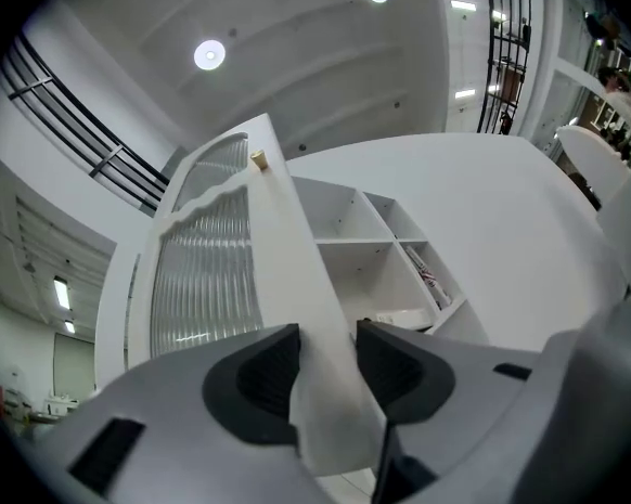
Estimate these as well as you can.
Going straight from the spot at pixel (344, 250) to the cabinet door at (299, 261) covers 37.3 cm.
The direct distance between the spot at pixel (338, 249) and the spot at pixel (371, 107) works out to 506.6 cm.
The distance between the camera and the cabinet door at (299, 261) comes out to 12.7 cm.
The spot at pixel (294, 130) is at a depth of 360.0 cm.
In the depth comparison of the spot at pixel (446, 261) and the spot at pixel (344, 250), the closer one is the spot at pixel (344, 250).
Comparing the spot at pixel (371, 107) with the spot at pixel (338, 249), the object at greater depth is the spot at pixel (371, 107).
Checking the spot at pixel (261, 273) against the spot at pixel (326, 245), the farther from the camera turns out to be the spot at pixel (326, 245).
